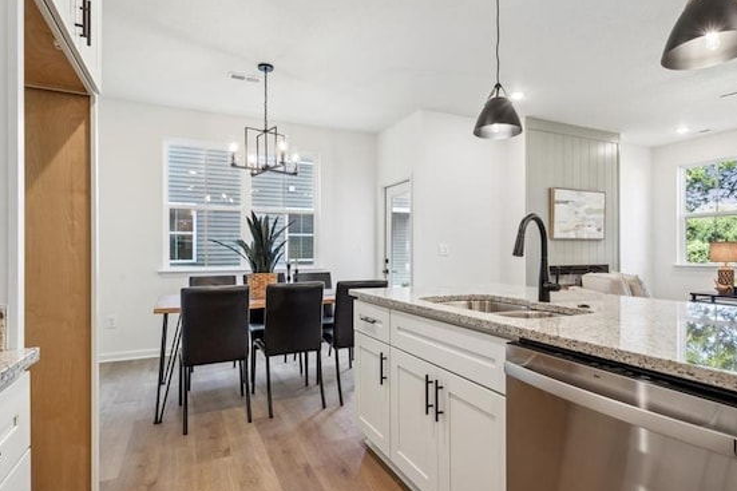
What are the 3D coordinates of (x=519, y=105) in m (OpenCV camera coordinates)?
(1.66, -1.53, 4.53)

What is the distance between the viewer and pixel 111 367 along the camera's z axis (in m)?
4.03

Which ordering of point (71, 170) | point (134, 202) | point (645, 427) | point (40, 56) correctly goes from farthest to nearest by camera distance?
1. point (134, 202)
2. point (71, 170)
3. point (40, 56)
4. point (645, 427)

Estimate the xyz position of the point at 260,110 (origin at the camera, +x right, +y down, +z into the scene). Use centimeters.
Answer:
(-119, -149, 468)

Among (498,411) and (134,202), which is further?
(134,202)

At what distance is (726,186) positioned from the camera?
5.30 metres

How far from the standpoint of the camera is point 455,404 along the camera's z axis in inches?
58.6

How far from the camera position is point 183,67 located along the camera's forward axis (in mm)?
3616

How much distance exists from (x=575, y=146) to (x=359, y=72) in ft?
10.4

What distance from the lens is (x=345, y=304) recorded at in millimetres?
3134

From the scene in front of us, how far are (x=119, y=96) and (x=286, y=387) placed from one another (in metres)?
3.36

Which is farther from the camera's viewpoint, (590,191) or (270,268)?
(590,191)

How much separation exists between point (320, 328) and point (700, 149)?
19.2ft

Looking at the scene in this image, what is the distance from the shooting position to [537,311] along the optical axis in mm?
1756

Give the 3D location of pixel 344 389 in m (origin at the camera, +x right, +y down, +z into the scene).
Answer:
(-0.19, 1.15, 3.28)

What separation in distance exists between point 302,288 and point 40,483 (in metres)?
1.60

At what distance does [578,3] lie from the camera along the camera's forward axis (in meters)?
2.67

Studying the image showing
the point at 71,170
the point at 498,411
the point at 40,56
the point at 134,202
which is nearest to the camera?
the point at 498,411

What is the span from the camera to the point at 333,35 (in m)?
3.07

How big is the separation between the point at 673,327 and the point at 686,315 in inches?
12.2

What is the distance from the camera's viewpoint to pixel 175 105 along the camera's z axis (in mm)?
4522

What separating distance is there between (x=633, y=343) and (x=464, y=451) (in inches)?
28.9
